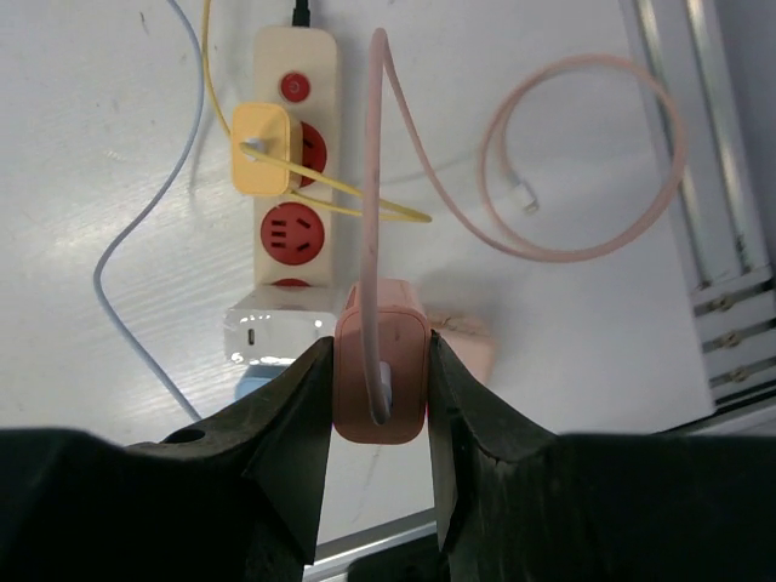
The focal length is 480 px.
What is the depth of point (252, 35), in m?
0.279
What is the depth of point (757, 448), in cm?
3.4
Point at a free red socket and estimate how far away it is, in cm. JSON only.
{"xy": [292, 227], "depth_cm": 27.6}
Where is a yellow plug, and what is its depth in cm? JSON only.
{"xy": [264, 126], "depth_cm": 22.1}
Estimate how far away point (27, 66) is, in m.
0.280
